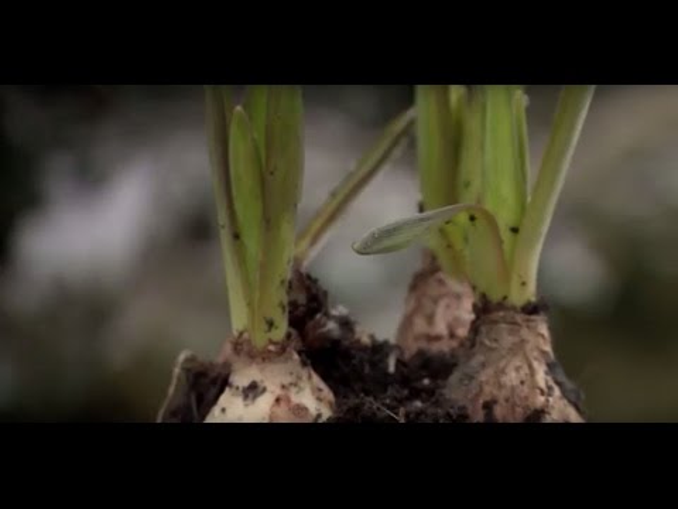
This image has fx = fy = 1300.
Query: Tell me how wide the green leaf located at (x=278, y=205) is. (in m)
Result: 0.009 m
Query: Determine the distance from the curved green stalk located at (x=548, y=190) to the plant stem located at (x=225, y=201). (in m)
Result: 0.094 m
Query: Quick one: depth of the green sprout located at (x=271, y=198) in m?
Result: 0.376 m
